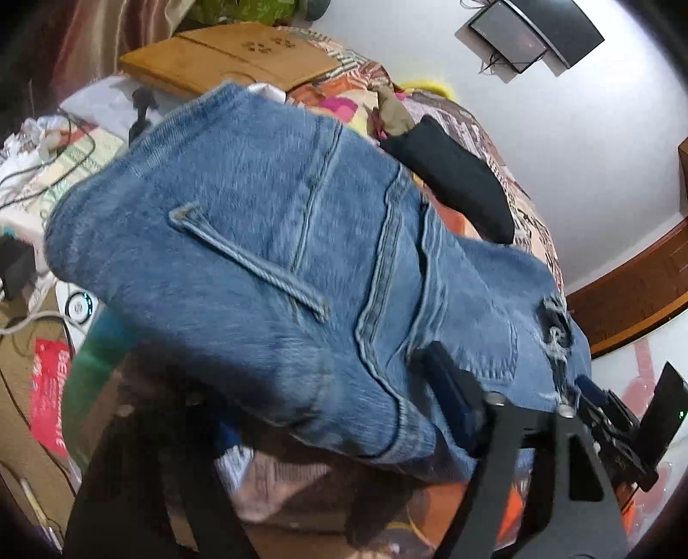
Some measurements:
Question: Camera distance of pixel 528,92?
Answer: about 979 millimeters

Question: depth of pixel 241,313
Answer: about 65 millimeters

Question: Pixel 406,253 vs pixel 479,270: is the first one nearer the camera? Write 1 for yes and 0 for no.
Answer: 1

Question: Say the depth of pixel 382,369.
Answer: about 92 millimeters

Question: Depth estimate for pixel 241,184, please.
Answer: about 87 millimeters

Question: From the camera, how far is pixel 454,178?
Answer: about 348 millimeters

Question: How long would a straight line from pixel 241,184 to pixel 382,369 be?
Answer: about 85 millimeters

